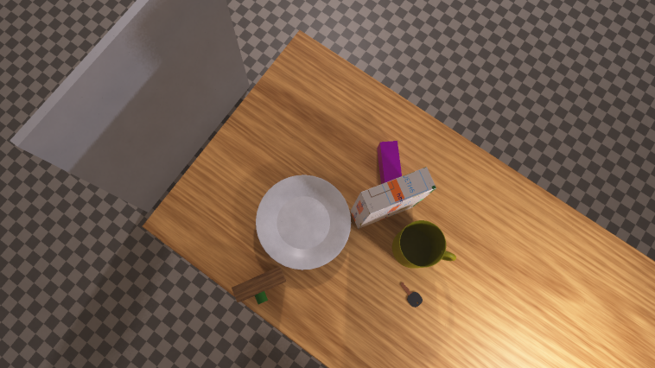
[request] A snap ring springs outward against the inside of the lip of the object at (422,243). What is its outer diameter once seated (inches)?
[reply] 3.3 inches.
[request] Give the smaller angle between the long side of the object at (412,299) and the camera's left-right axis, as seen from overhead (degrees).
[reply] 52 degrees.
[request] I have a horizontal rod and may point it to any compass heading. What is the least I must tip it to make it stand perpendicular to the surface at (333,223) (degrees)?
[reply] 68 degrees.
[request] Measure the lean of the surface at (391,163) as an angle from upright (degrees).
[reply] 90 degrees.
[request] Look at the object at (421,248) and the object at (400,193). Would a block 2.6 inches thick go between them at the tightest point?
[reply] No.
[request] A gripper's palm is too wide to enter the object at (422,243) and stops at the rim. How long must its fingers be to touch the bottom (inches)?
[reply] 3.7 inches.
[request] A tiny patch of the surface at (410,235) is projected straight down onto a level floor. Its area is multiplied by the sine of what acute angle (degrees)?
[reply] 90 degrees.
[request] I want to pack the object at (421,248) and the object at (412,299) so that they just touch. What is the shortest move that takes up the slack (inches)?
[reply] 1.2 inches.
